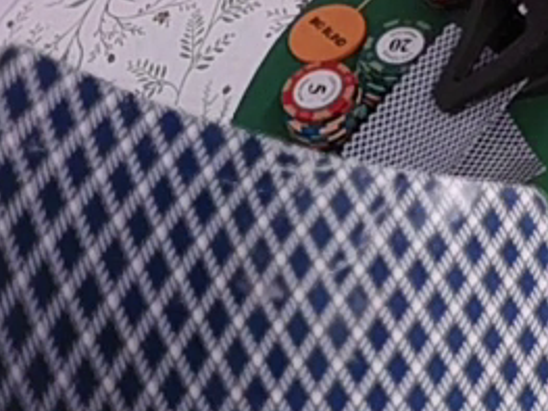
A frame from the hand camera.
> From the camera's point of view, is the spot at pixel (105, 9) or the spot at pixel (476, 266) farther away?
the spot at pixel (105, 9)
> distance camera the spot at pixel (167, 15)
50.3 centimeters
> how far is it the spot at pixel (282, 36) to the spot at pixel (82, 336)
41.1 centimeters
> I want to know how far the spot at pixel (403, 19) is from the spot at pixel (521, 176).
13.8 centimeters
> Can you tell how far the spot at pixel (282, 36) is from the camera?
44.6 centimeters
